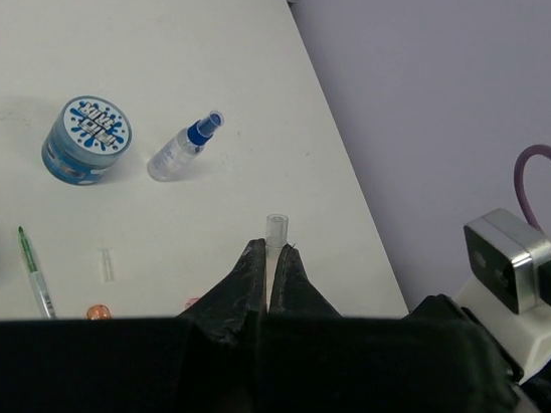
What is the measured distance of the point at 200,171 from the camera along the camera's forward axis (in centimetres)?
52.3

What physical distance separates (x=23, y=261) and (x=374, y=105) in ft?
2.134

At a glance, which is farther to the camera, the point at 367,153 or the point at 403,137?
the point at 367,153

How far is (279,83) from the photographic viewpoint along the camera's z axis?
0.712 m

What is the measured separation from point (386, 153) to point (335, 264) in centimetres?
27.4

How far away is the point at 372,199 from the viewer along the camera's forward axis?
810mm

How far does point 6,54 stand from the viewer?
1.348 ft

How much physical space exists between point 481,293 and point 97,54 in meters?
0.484

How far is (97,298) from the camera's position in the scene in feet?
1.258

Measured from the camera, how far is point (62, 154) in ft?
1.209

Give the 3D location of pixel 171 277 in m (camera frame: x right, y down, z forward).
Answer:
(-0.115, 0.079, 0.441)

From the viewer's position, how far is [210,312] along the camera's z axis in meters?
0.084

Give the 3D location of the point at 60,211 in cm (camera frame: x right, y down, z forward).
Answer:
(-20.9, 0.5, 39.1)

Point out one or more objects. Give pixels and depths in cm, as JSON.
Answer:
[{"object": "bench", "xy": [170, 26], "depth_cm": 58.1}]

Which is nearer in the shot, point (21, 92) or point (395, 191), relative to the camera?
point (21, 92)

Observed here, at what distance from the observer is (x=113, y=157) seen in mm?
377

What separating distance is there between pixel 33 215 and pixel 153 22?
1.088 ft

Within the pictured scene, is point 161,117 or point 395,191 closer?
point 161,117
